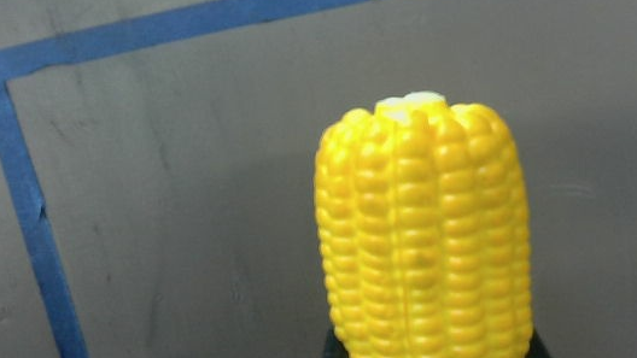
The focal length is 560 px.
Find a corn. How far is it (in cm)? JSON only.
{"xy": [420, 191], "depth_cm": 11.6}
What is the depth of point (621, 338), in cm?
20.1
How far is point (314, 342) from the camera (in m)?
0.198
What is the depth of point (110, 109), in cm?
18.7
